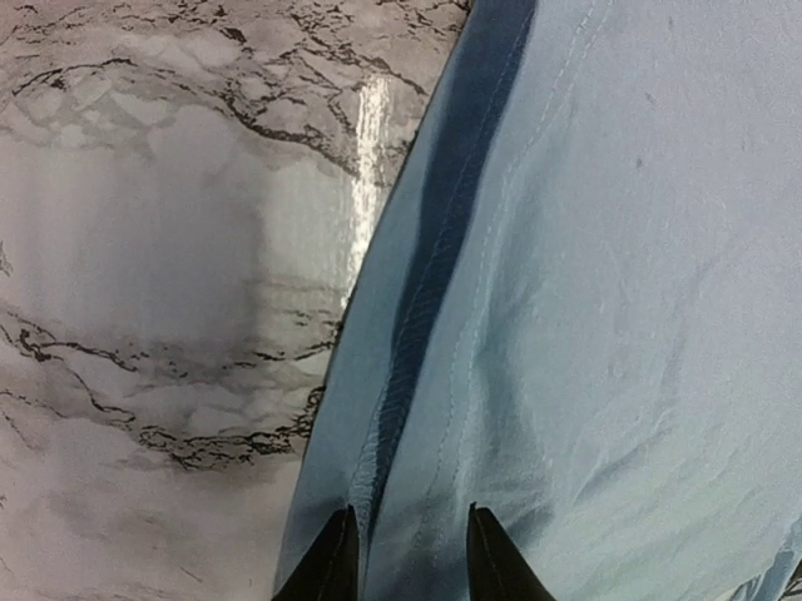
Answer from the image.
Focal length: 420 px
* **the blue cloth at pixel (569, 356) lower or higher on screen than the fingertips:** Higher.
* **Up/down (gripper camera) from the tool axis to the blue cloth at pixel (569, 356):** Up.
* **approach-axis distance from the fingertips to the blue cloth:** 1.3 inches.
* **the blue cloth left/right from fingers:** Right by 1.7 inches.
